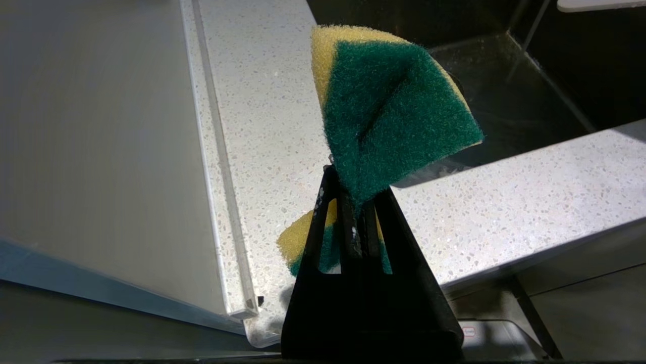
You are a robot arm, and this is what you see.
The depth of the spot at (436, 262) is 30.0 cm.
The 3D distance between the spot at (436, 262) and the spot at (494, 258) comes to 5.5 cm.
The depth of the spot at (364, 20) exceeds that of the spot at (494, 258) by 32.7 cm.
